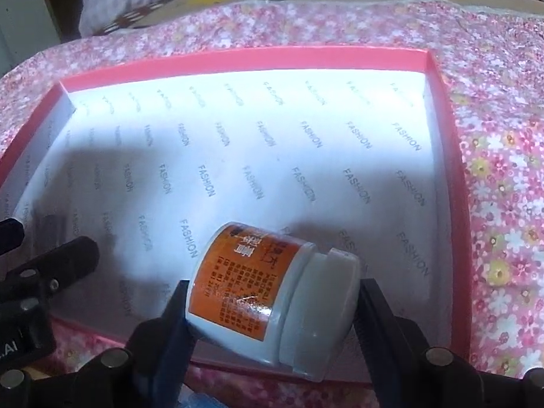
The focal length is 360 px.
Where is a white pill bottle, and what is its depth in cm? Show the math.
Position in the image: (267, 297)
Opposite edges: (195, 272), (352, 323)
Span in the image = sqrt((352 - 195)**2 + (323 - 272)**2) = 165 px
True span ~ 4.6 cm
Depth = focal length * true span / span in the image = 360 * 4.6 / 165 = 10.0 cm
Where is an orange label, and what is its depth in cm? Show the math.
Position in the image: (244, 265)
Opposite edges: (222, 326), (261, 229)
Span in the image = sqrt((261 - 222)**2 + (326 - 229)**2) = 105 px
True span ~ 3.1 cm
Depth = focal length * true span / span in the image = 360 * 3.1 / 105 = 10.6 cm
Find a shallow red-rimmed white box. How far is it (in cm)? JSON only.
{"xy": [329, 146], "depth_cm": 19.7}
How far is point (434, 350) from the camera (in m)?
0.076
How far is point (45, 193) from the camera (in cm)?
21.6
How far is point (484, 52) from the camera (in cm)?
29.4
